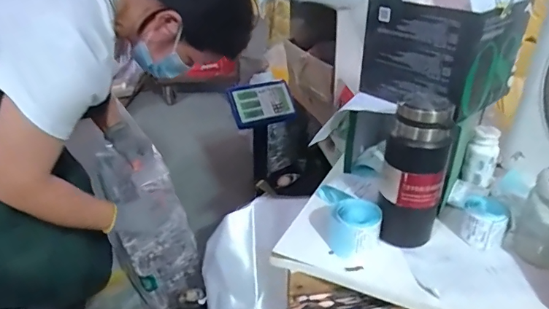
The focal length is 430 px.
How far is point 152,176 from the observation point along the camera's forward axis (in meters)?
0.99

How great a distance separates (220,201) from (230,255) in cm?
68.3

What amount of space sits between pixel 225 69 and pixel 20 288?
5.877ft

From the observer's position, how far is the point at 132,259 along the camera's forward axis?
1100 millimetres

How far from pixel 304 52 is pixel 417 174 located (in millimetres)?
1005

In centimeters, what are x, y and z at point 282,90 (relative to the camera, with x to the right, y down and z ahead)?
(3.0, -23.2, 154.5)

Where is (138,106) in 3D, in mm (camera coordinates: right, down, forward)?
(-830, -296, 2626)

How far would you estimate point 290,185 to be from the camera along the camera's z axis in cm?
150.0

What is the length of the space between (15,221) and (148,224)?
0.27 metres

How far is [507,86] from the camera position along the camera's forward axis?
2.192ft

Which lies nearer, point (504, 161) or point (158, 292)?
point (504, 161)

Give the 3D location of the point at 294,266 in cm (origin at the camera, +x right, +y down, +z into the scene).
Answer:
(2.8, 15.5, 59.5)

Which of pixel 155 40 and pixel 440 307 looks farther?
pixel 155 40

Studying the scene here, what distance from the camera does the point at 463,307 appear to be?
0.53 metres

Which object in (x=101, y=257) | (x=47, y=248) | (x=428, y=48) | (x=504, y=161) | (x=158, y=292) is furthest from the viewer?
(x=158, y=292)

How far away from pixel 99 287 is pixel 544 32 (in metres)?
1.05

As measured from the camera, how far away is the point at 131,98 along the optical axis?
8.340ft

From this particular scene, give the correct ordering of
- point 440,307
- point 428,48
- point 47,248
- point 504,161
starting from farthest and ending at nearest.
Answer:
point 47,248, point 504,161, point 428,48, point 440,307

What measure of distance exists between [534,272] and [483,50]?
307 mm

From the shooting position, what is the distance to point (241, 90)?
4.966ft

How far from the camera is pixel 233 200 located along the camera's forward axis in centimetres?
170.4

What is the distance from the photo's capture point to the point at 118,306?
1.36 meters

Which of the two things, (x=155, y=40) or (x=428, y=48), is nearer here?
(x=428, y=48)
